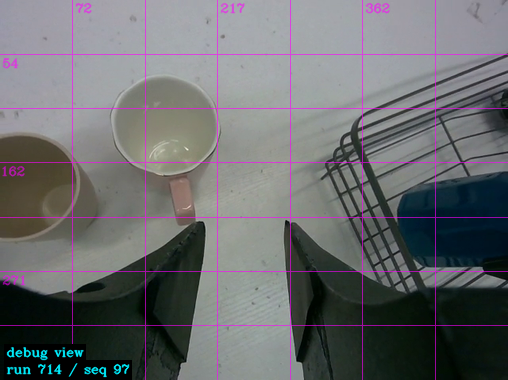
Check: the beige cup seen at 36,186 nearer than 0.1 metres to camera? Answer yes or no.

No.

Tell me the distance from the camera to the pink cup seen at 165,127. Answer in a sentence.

Relative to the camera, the pink cup seen at 165,127 sits at a depth of 0.303 metres.

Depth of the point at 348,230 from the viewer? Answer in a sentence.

In camera coordinates, the point at 348,230 has a depth of 0.379 metres.

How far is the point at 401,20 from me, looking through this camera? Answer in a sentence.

The picture puts the point at 401,20 at a depth of 0.470 metres.

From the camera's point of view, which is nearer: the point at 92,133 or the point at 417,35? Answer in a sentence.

Of the point at 92,133 and the point at 417,35, the shallower in depth is the point at 92,133.

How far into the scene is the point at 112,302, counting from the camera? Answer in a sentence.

From where the picture was taken, the point at 112,302 is about 0.062 metres away.

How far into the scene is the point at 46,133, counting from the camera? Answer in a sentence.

The point at 46,133 has a depth from the camera of 0.318 metres.

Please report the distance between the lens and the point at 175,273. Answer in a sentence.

The point at 175,273 has a depth from the camera of 0.102 metres.

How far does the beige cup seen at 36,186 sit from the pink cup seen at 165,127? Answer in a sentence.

The 3D distance between the pink cup seen at 165,127 and the beige cup seen at 36,186 comes to 0.132 metres.

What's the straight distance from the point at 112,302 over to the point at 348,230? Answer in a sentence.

The real-world distance between the point at 112,302 and the point at 348,230 is approximately 0.347 metres.

